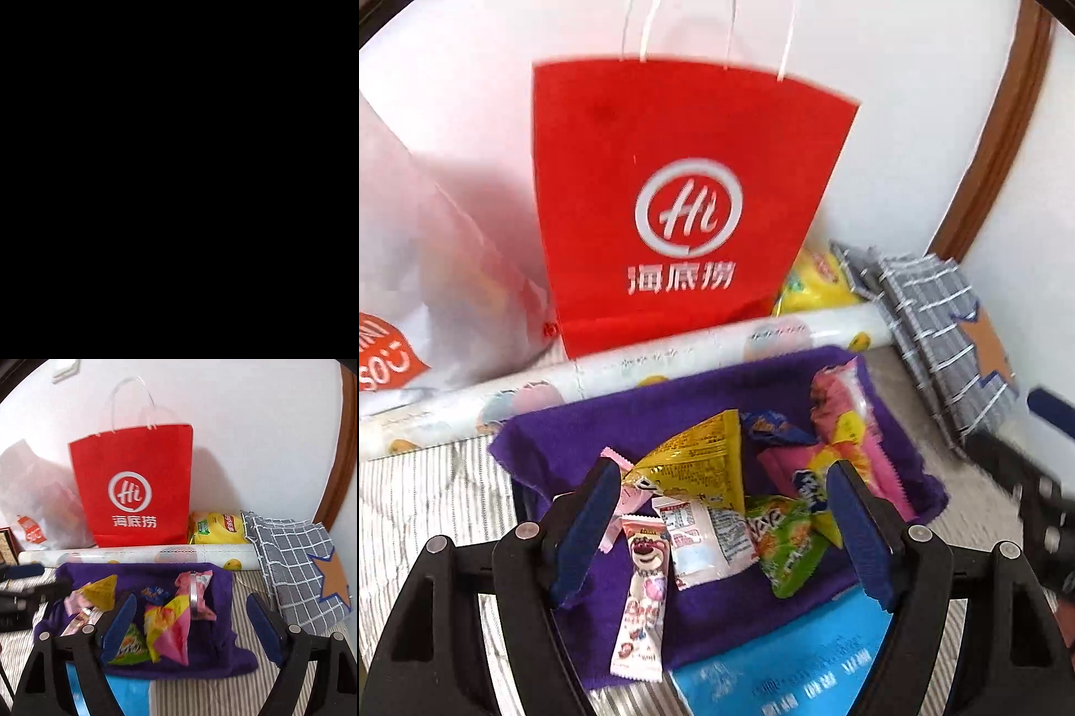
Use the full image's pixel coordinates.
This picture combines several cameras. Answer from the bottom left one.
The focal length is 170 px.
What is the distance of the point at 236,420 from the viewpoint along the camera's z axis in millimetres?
309

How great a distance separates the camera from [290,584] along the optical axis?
10.53 inches

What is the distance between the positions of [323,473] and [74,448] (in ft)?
2.125

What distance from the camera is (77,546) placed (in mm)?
371

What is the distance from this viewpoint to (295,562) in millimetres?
311

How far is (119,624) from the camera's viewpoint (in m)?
0.081

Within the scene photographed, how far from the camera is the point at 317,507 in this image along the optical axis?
0.429m

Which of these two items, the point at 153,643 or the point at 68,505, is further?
the point at 68,505

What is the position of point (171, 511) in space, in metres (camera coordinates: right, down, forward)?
(-0.014, -0.049, 0.320)

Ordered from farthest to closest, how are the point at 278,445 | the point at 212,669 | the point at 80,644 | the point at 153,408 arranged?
the point at 278,445 → the point at 153,408 → the point at 212,669 → the point at 80,644

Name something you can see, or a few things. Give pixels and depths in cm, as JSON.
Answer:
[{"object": "white roll", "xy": [139, 555], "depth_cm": 32.8}, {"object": "red bag", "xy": [134, 488], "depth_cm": 29.2}, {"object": "yellow chip bag", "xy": [219, 526], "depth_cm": 39.8}, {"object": "checked cushion", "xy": [296, 567], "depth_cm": 30.3}]

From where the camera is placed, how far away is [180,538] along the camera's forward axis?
363 mm

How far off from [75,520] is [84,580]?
147 millimetres

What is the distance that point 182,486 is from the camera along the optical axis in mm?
284

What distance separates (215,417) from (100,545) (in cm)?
40.7

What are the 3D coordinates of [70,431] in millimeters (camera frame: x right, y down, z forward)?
(-286, -280, 307)

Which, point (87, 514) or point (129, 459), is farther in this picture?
point (87, 514)

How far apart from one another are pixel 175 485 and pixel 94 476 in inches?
6.06
